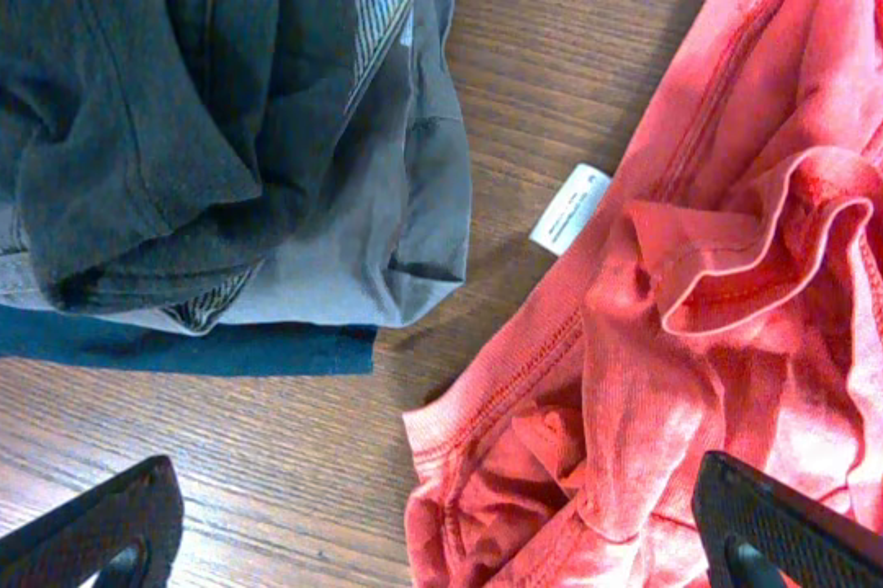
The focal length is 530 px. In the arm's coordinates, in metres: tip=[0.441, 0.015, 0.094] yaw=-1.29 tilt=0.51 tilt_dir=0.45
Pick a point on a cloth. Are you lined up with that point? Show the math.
Cloth: at (736, 325)
Spot straight below the gripper: (463, 406)
Offset right in the picture ≈ 0.077 m
Offset up in the picture ≈ 0.028 m
Picture right, in the arm's axes = (cos(yaw), sin(yaw)) = (cos(-1.29), sin(-1.29)) = (0.277, -0.961)
Picture up, in the arm's axes = (-sin(yaw), cos(yaw)) = (0.961, 0.277)
Move = offset right * picture right + offset up * picture up = 0.077 * (0.277, -0.961) + 0.028 * (0.961, 0.277) = (0.048, -0.066) m
Goal = tip + move = (0.441, 0.015) + (0.048, -0.066) = (0.489, -0.051) m
Distance to move = sqrt(0.048^2 + (-0.066)^2) = 0.082 m
Lined up (within 0.02 m)? 0.082 >= 0.02, so no
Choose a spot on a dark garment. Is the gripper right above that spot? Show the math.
Dark garment: at (252, 350)
Spot straight below the gripper: (463, 406)
Offset right in the picture ≈ -0.070 m
Offset up in the picture ≈ 0.019 m
Picture right, in the arm's axes = (cos(yaw), sin(yaw)) = (cos(-1.29), sin(-1.29)) = (0.277, -0.961)
Picture up, in the arm's axes = (-sin(yaw), cos(yaw)) = (0.961, 0.277)
Move = offset right * picture right + offset up * picture up = -0.070 * (0.277, -0.961) + 0.019 * (0.961, 0.277) = (-0.001, 0.073) m
Goal = tip + move = (0.441, 0.015) + (-0.001, 0.073) = (0.440, 0.088) m
Distance to move = sqrt((-0.001)^2 + 0.073^2) = 0.073 m
Lined up (within 0.02 m)? 0.073 >= 0.02, so no
